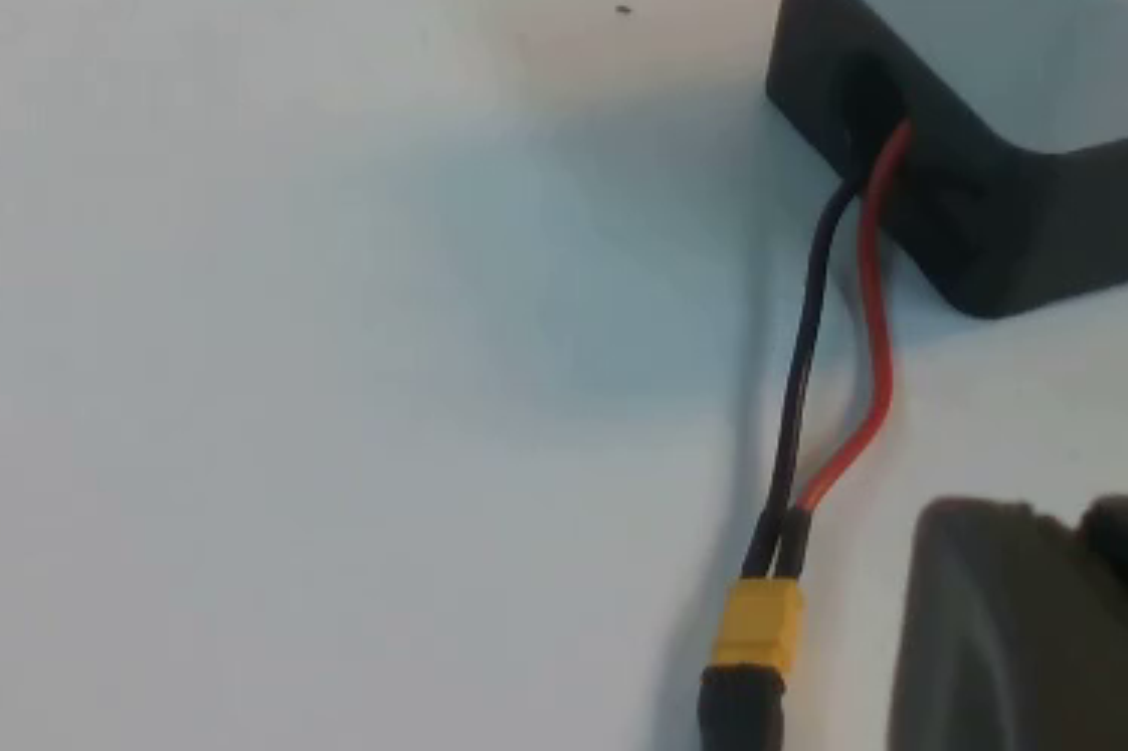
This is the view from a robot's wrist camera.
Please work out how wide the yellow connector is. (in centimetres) 1.1
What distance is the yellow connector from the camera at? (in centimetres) 24.8
